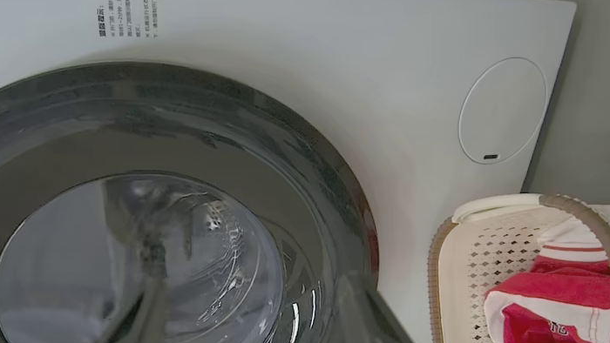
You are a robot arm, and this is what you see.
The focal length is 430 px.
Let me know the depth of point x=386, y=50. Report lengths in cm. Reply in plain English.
Measured from the camera, point x=386, y=50 is 39.5 cm away.
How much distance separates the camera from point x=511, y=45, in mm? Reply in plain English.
The camera is separated from point x=511, y=45 by 437 mm.
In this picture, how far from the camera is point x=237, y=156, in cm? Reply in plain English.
Point x=237, y=156 sits 35.1 cm from the camera.
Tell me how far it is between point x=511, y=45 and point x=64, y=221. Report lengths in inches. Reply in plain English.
The estimated distance from point x=64, y=221 to point x=511, y=45 is 17.8 in.
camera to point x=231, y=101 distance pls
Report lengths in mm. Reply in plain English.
Relative to the camera, point x=231, y=101 sits at a depth of 324 mm.
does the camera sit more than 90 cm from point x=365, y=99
Nope.
